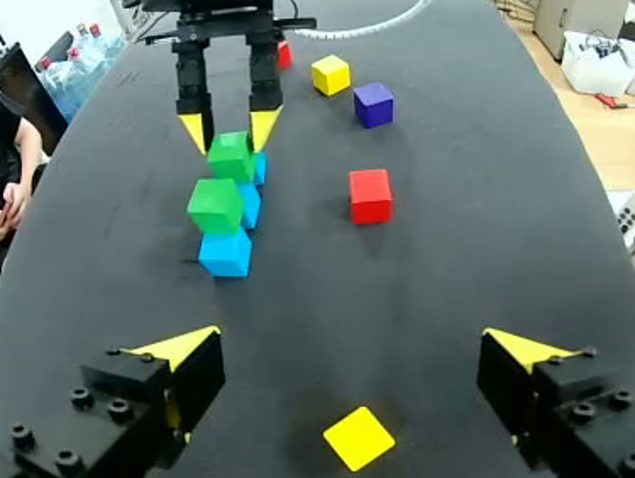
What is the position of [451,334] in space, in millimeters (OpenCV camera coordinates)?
(92, 69, 232)

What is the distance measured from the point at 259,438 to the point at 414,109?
1.095 feet

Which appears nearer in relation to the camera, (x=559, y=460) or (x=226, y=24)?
(x=559, y=460)

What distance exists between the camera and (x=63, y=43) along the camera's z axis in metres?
1.65

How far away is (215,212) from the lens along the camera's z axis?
0.24 m

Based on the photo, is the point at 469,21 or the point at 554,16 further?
the point at 554,16

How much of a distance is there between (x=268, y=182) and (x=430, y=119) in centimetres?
17.5

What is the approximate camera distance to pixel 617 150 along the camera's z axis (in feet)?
3.86

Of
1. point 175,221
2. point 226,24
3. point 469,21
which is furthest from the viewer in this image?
point 469,21

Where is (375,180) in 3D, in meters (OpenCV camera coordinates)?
(0.044, -0.045, 0.270)

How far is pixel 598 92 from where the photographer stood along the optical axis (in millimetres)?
1347

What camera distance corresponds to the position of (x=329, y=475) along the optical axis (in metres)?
0.20

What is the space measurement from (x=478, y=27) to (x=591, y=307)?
427 millimetres

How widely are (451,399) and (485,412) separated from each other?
2.6cm

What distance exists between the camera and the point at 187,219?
1.037 ft

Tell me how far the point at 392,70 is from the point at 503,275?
277mm

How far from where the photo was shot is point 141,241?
31.1cm

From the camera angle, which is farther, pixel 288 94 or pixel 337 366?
pixel 288 94

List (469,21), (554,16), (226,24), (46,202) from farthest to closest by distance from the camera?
1. (554,16)
2. (469,21)
3. (46,202)
4. (226,24)

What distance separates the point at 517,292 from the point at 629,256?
0.13 metres

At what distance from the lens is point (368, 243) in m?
0.28

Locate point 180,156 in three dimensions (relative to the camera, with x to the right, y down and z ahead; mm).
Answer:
(-150, -86, 360)

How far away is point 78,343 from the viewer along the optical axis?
0.27 m
